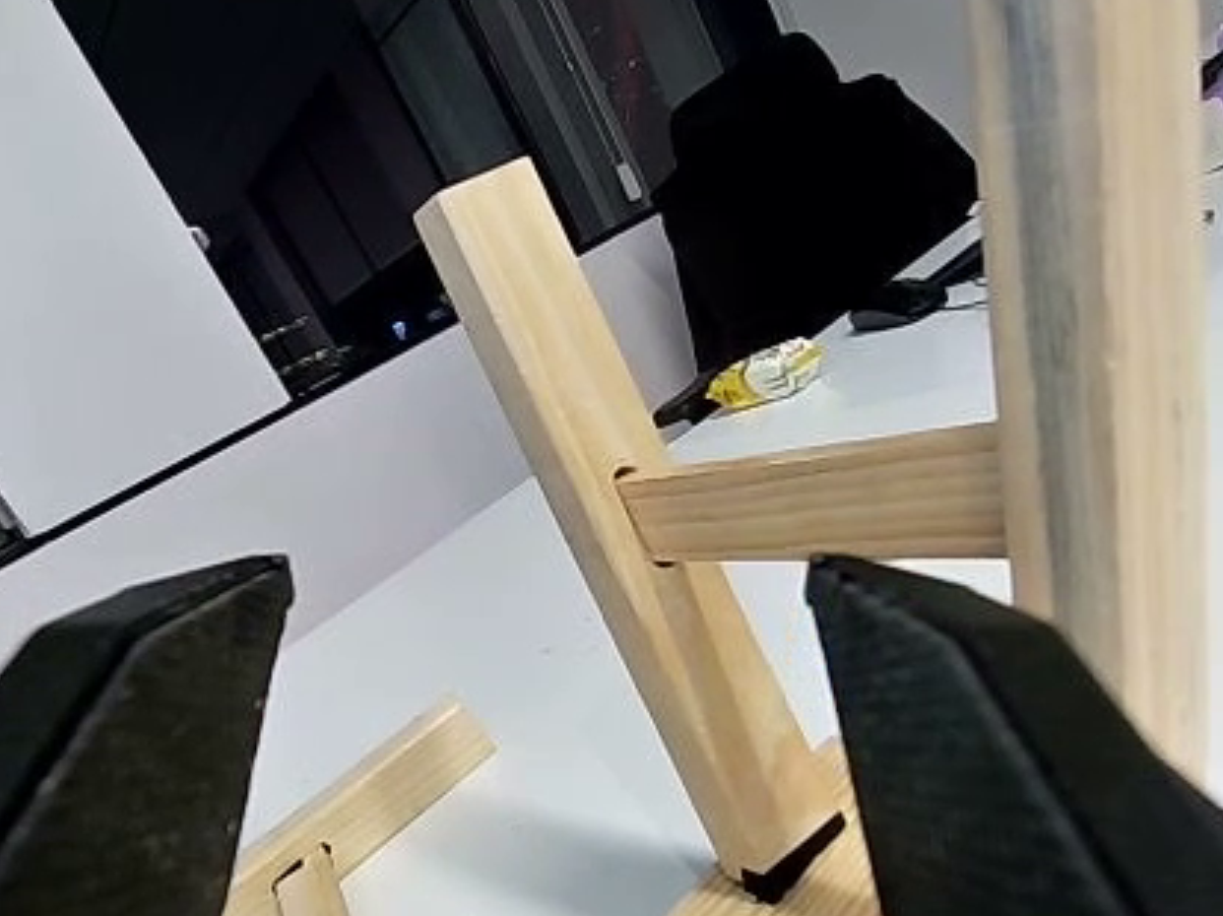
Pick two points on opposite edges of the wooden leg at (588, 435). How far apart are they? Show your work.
Actual size ≈ 21.4 cm
Edge pixels: (467, 182), (796, 869)
Size in pixels = √((796 − 467)² + (869 − 182)²) = 762 px
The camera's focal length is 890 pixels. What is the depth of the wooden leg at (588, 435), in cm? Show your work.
Distance from the camera = focal length × actual size ÷ size in pixels = 890 × 21.4 ÷ 762 = 25.0 cm
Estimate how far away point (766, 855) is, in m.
0.252
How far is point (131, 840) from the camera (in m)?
0.070
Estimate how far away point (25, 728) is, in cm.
6.5
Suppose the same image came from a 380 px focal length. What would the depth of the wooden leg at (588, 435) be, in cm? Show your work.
Distance from the camera = focal length × actual size ÷ size in pixels = 380 × 21.4 ÷ 762 = 10.7 cm
